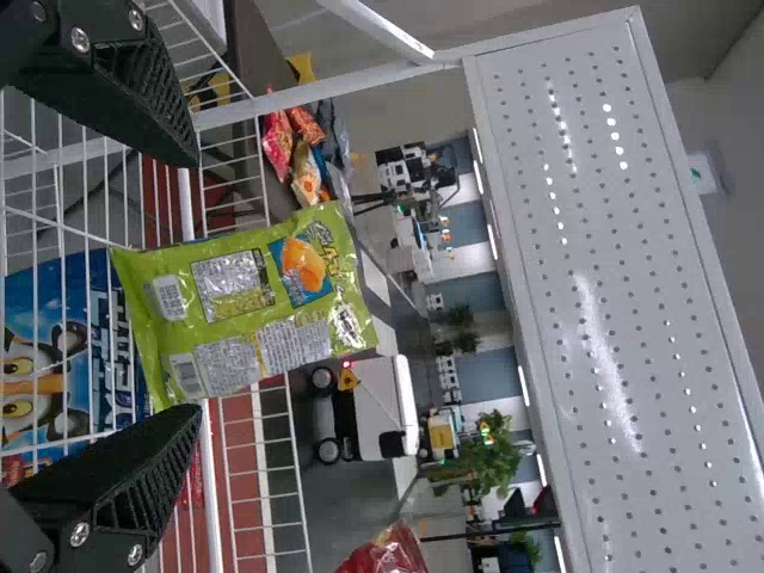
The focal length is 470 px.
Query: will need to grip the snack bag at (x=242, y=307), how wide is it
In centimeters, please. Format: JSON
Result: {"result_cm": 13.6}
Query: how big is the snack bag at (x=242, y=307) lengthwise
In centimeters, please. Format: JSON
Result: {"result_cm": 21.3}
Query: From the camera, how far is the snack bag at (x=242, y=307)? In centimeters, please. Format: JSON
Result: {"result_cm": 42.8}
